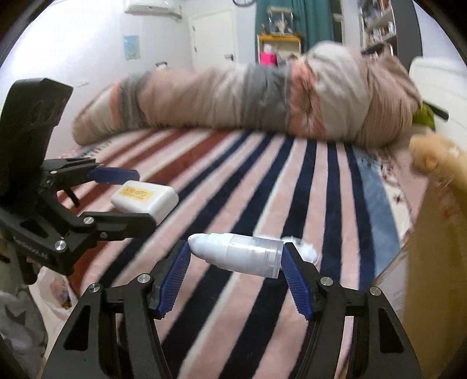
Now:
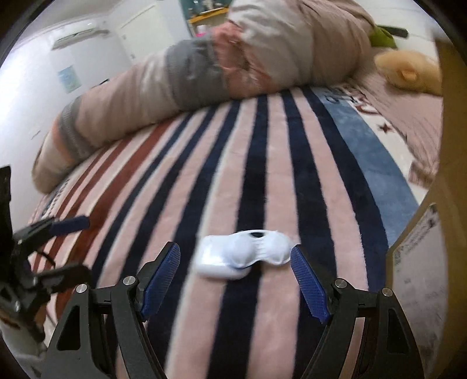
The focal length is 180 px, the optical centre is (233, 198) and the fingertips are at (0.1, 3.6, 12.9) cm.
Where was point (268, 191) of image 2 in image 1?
[307, 220]
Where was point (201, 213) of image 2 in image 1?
[257, 220]
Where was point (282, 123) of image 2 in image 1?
[324, 170]
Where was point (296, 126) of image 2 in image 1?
[334, 176]
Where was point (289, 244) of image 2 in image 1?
[316, 256]
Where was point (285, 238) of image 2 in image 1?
[314, 252]
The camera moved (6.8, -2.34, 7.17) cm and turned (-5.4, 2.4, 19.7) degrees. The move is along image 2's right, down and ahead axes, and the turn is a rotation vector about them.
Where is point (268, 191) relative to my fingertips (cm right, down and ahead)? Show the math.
Match in image 1: (307, 220)
Lens distortion: too large to triangulate
Estimated depth ≈ 20.6 cm
Right of the camera = (x - centre x) · depth / focal length = (268 - 233) · 20.6 / 180 = 4.0 cm
Down from the camera = (y - centre y) · depth / focal length = (191 - 198) · 20.6 / 180 = -0.8 cm
From the fingertips = (right, down, depth) - fingertips = (4.0, -0.8, 20.6) - (0.1, 3.6, 12.9) = (3.9, -4.4, 7.7) cm
Between the fingers? no
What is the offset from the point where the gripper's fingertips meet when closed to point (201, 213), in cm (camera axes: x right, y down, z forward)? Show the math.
Match in image 1: (257, 220)
Lens distortion: small
Without the rotation = (257, 220) rotated by (5.4, -2.4, -19.7) degrees = (252, 195)
Disparity in x = 252 - 201 = 51 px
Pixels from centre = 252 - 233 = 19 px
Depth = (focal length · move right - pixels from centre · move ahead) / disparity = (180 · 6.8 - 19 · 7.17) / 51 = (1224 - 136.23) / 51 = 1087.77 / 51 = 21.3 cm
Right of the camera = (x - centre x) · depth / focal length = (201 - 233) · 21.3 / 180 = -3.8 cm
Down from the camera = (y - centre y) · depth / focal length = (213 - 198) · 21.3 / 180 = 1.8 cm
From the fingertips = (right, down, depth) - fingertips = (-3.8, 1.8, 21.3) - (0.1, 3.6, 12.9) = (-3.9, -1.8, 8.4) cm
Between the fingers? no
